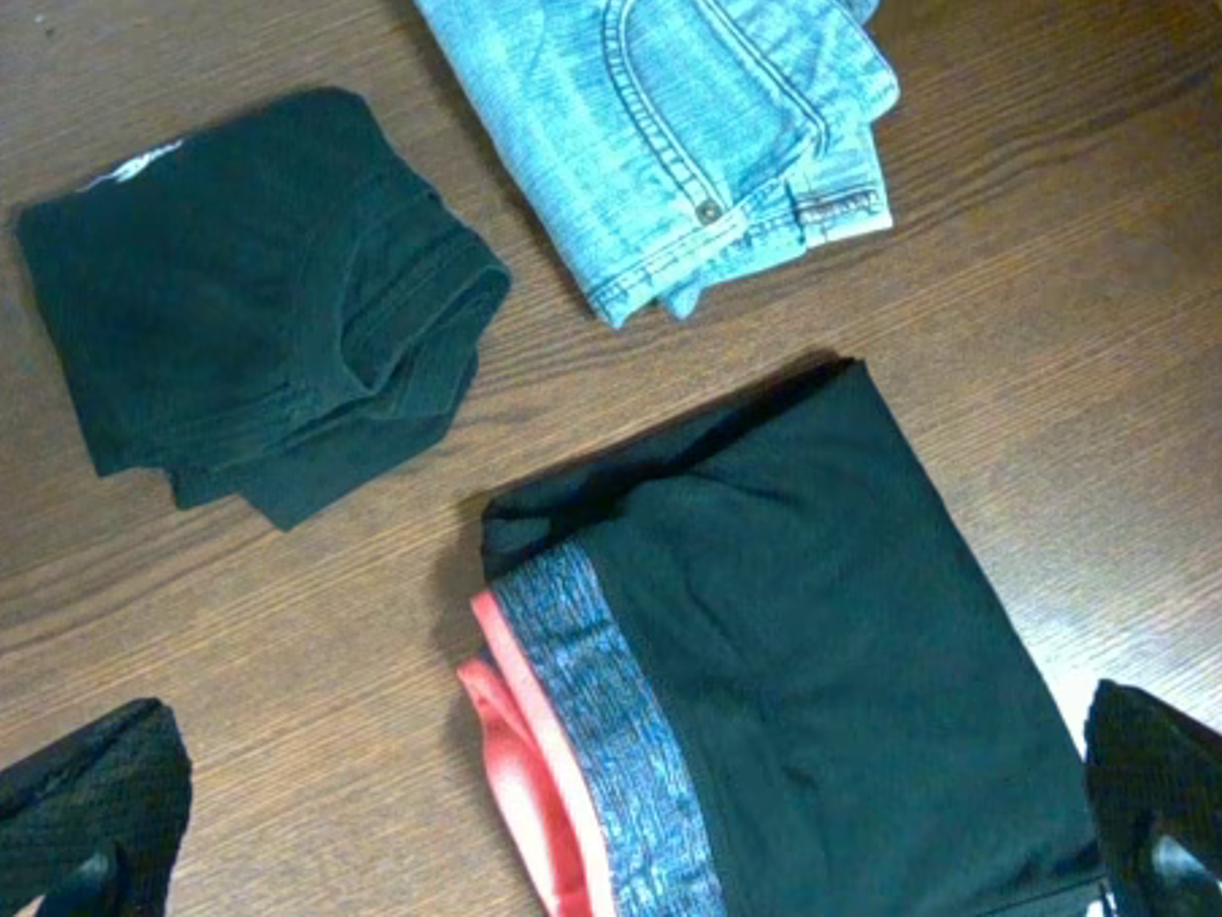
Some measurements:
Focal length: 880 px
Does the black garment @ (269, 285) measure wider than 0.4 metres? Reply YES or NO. NO
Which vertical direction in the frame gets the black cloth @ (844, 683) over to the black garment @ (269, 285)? up
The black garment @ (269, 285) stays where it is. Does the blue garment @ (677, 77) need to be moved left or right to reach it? left
